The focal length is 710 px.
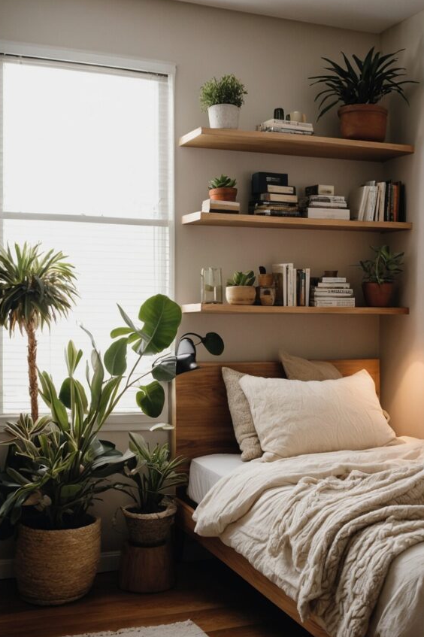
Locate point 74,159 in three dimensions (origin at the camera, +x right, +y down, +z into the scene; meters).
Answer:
(-0.71, -0.82, 3.71)

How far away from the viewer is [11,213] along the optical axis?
357cm

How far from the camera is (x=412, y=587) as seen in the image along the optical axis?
1.97m

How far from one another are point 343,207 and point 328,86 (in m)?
0.75

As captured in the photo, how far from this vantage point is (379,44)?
14.5 feet

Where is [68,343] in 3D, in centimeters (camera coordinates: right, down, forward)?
(-72, 12, 356)

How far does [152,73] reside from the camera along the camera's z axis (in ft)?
12.7

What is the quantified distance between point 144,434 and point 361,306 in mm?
1540

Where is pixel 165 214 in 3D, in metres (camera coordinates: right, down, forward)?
(-0.25, -0.56, 3.89)

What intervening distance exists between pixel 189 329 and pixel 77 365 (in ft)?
2.12

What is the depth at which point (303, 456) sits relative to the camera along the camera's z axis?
3.31m

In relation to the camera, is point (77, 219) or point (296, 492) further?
point (77, 219)

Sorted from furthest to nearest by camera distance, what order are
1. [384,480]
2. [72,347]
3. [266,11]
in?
[266,11] → [72,347] → [384,480]

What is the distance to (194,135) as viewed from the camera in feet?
12.1

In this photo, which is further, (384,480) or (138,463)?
(138,463)

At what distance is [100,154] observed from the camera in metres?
3.76

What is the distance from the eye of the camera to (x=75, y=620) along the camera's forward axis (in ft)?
10.0

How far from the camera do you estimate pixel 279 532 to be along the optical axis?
2534 millimetres

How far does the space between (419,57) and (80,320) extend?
2.37 metres

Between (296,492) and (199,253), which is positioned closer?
(296,492)

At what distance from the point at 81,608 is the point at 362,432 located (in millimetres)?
1586

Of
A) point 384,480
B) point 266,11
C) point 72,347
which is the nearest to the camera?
point 384,480

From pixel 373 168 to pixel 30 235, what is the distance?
2.11 metres
